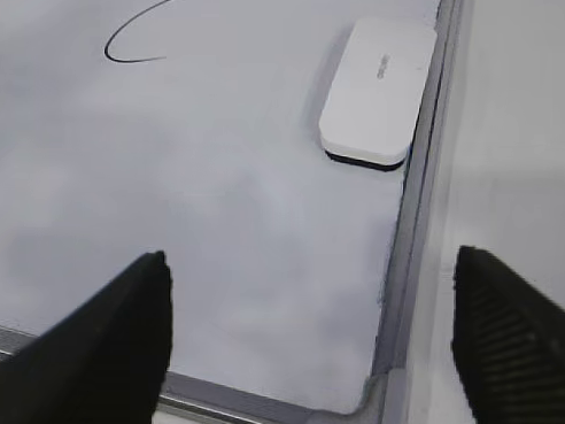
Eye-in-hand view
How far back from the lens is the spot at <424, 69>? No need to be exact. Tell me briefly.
37 cm from the camera.
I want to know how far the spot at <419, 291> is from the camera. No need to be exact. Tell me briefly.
That's 33 cm.
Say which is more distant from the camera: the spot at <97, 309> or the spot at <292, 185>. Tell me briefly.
It would be the spot at <292, 185>.
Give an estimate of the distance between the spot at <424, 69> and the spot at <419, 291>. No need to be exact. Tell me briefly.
About 15 cm.
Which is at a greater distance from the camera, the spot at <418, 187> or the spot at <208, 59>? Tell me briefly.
The spot at <208, 59> is further away.
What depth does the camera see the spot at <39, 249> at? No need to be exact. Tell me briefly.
Close to 35 cm.
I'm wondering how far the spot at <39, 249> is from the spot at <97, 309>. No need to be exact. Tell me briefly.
Best guess: 28 cm.
